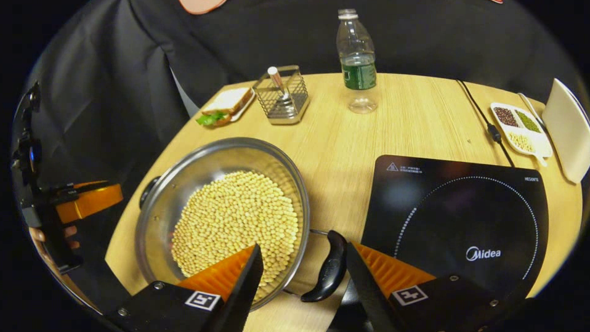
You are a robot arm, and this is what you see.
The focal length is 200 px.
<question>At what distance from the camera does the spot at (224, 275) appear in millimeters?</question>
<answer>89 mm.</answer>
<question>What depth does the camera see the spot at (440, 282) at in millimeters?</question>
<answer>59 mm.</answer>
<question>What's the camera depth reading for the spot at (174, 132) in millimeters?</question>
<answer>824 mm.</answer>
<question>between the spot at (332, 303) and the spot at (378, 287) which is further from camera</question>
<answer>The spot at (332, 303).</answer>
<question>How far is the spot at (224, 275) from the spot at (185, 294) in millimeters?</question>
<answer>32 mm.</answer>
